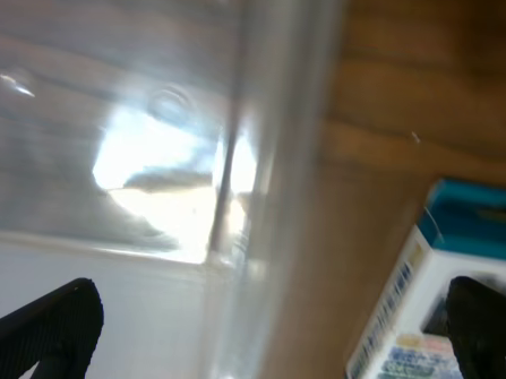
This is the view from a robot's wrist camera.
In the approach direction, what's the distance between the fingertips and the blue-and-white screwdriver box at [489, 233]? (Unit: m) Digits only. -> 0.068
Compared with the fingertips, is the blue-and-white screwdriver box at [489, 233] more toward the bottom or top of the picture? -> Top
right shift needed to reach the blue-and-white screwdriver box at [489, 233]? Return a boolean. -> True
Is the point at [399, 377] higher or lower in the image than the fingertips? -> Lower
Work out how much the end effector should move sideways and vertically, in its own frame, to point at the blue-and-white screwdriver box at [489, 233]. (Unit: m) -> 0.101 right and 0.022 down
